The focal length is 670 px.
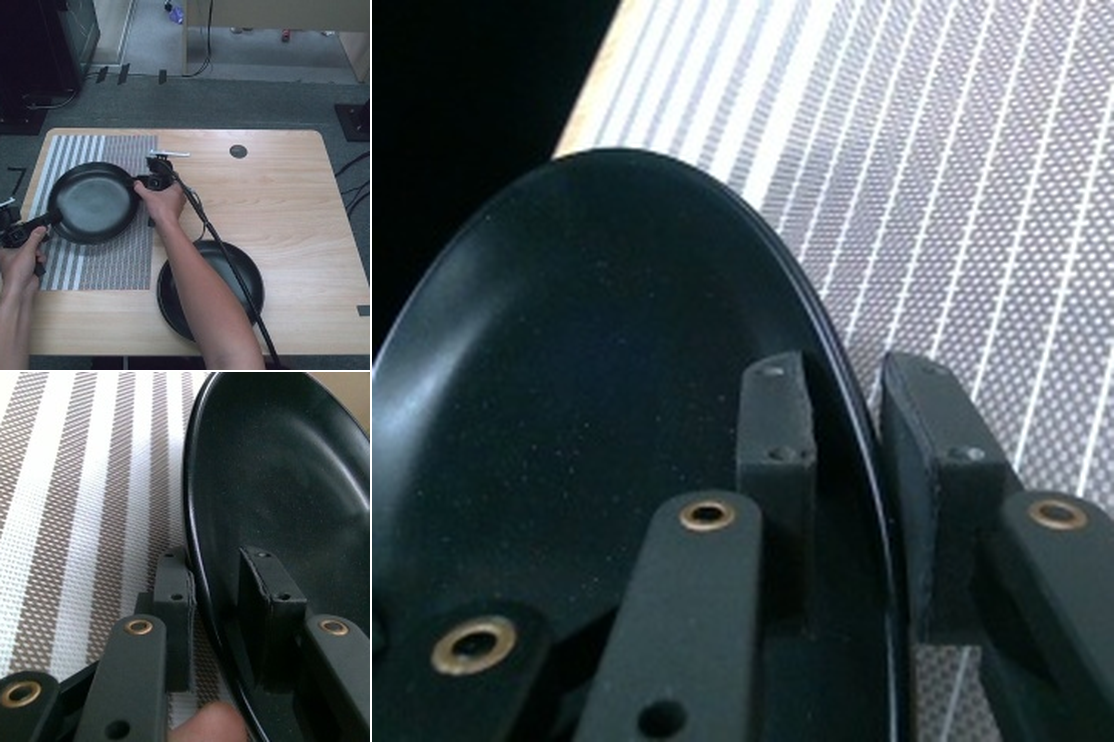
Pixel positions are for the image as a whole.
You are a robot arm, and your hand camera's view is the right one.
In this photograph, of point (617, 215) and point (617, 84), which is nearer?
point (617, 215)

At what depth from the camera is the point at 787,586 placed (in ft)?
0.254

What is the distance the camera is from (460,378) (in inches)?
8.90

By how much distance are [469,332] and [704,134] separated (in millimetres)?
108

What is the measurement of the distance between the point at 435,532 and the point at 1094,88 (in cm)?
22.0

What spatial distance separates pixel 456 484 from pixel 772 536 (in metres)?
0.171

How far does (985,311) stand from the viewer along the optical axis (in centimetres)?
14.3

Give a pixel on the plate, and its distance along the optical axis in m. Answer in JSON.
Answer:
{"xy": [565, 403], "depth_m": 0.199}

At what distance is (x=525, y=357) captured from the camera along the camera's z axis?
0.697ft

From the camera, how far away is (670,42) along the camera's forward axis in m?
0.297

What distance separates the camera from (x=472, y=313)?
225 mm

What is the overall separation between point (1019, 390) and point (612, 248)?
0.376 feet

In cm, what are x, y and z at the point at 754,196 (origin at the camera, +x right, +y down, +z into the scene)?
(0.4, -5.6, 21.4)

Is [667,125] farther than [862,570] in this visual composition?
Yes

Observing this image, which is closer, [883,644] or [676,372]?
[883,644]

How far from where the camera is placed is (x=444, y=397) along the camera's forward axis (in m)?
0.228

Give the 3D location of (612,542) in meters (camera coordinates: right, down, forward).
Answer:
(-0.033, 0.044, 0.175)

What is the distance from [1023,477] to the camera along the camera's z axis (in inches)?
4.90
